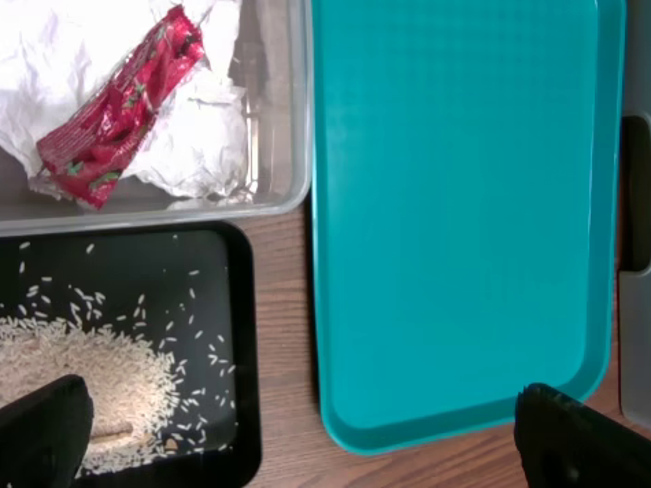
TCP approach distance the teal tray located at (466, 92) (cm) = 32
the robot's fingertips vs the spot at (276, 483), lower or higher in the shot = higher
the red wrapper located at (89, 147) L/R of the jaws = left
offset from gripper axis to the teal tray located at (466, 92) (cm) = 13 right, 2 up
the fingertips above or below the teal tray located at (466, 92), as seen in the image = below
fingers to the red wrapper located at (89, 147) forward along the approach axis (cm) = 17
